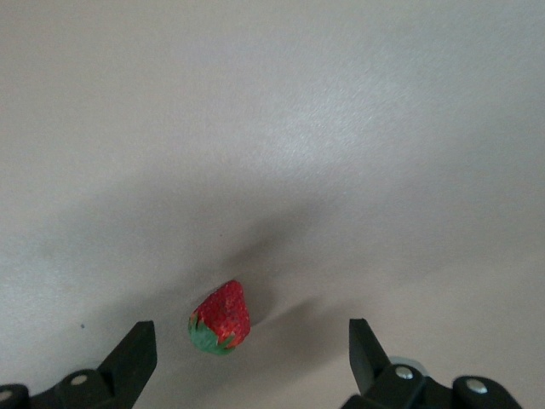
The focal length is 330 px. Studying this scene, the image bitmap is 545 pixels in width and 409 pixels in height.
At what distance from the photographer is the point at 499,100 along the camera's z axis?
18.5 cm

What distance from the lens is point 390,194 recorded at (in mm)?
189

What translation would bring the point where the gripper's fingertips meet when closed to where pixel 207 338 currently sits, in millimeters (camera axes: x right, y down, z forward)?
(-23, 8, 3)

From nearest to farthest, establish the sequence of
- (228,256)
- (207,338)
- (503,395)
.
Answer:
(503,395), (207,338), (228,256)

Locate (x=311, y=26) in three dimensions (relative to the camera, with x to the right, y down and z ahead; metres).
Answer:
(0.020, -0.098, 0.179)

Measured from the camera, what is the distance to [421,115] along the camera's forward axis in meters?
0.18

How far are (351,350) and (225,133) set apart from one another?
127 mm

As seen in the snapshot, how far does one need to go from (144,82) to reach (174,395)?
184 mm

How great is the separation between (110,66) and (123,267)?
0.11 metres

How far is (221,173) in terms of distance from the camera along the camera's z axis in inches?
7.33

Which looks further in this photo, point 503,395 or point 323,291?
point 323,291

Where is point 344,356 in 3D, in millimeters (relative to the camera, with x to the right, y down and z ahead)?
(42, 91, 198)

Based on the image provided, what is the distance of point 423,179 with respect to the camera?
0.19 metres

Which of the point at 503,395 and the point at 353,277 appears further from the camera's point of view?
the point at 353,277

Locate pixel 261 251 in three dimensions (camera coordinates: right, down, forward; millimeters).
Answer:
(-7, 27, 191)

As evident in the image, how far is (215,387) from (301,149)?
0.15 m

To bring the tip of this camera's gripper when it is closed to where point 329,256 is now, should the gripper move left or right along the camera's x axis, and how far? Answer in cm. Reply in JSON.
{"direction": "right", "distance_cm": 4.3}

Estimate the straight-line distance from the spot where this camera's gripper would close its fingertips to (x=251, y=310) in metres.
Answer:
0.03

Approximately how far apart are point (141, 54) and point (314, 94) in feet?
0.32

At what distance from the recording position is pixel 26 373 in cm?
19.4

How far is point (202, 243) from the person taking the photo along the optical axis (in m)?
0.19

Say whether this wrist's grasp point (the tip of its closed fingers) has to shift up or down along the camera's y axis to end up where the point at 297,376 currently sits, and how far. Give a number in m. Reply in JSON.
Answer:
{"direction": "down", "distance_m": 0.043}

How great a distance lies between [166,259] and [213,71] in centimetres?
10.9

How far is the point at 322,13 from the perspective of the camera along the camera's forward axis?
179mm

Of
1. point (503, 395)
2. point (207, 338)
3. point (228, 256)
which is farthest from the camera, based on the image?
point (228, 256)

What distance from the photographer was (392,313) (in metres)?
0.20

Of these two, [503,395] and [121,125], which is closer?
[503,395]
